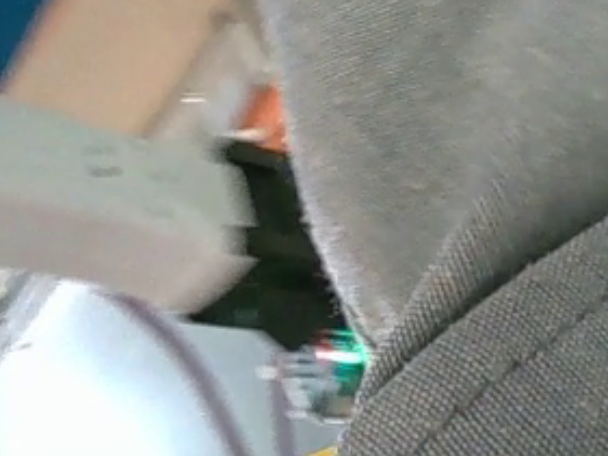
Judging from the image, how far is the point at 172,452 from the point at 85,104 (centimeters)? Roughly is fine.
Roughly 29 centimeters.

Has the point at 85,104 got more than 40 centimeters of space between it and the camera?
yes

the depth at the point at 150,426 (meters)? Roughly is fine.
Approximately 0.67 meters.

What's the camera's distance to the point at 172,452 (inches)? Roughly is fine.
Around 25 inches.

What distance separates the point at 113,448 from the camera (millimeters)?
The depth is 709 millimeters.

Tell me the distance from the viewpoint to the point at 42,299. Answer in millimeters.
Depth: 855 millimeters.

